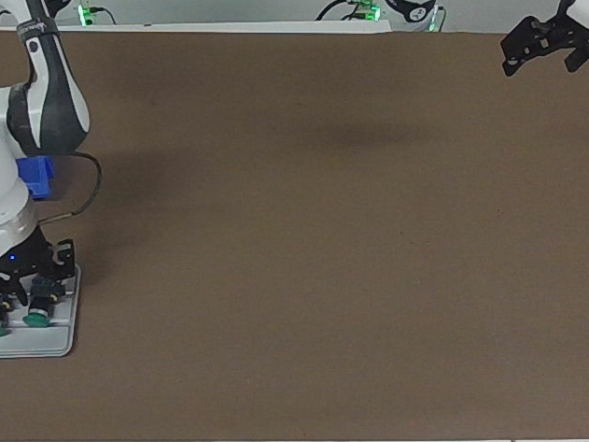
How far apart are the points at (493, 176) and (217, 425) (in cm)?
64.5
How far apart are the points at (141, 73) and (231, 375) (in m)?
0.613
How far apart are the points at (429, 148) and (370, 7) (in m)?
0.497
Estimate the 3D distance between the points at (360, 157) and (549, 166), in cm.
34.5
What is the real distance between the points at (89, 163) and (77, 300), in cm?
25.6
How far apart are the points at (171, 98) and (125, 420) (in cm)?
58.3
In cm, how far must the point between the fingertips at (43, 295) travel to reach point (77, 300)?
5.3
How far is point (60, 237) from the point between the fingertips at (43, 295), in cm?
10.6
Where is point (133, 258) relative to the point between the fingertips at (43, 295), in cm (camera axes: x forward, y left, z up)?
5.3, -13.1, 4.7
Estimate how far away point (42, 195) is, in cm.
98.3
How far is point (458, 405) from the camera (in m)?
0.812
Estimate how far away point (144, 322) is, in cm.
87.8
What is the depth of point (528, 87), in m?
1.169
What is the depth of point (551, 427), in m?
0.798
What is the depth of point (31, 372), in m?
0.834
